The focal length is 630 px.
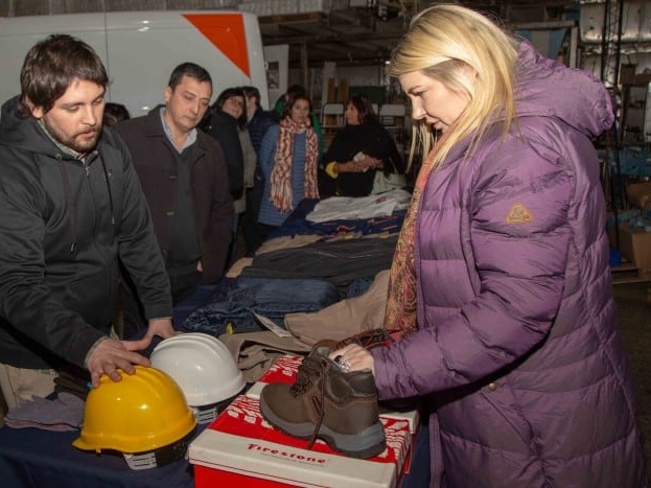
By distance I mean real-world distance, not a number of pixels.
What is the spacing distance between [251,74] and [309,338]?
462cm

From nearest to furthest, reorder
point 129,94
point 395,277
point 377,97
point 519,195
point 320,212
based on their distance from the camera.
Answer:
point 519,195 → point 395,277 → point 320,212 → point 129,94 → point 377,97

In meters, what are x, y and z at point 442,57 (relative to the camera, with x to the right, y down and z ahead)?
(0.24, -0.38, 1.29)

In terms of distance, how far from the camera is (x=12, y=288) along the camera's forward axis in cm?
176

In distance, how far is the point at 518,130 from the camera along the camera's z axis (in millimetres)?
1245

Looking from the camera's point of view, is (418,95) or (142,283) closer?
(418,95)

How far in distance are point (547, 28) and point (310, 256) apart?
8028 millimetres

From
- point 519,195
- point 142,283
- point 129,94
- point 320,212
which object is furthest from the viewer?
point 129,94

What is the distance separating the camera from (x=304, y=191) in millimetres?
5630

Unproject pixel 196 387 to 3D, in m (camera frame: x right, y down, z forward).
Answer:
(-0.36, 0.40, 1.75)

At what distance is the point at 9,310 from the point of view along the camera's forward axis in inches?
69.1

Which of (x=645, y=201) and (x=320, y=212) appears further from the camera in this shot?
(x=645, y=201)

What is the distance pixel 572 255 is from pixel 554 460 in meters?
0.47

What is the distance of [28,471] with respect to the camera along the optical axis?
1.65 meters

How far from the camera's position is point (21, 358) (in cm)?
214

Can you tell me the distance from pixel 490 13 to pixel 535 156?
0.63 m

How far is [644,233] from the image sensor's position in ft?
20.2

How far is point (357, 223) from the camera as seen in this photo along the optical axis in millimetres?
4061

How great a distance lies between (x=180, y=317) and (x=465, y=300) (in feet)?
5.83

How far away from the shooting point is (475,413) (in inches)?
56.3

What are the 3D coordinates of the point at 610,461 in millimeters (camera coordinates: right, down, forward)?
(652, 497, 1453)

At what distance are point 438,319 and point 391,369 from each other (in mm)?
163

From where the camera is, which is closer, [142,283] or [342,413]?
[342,413]
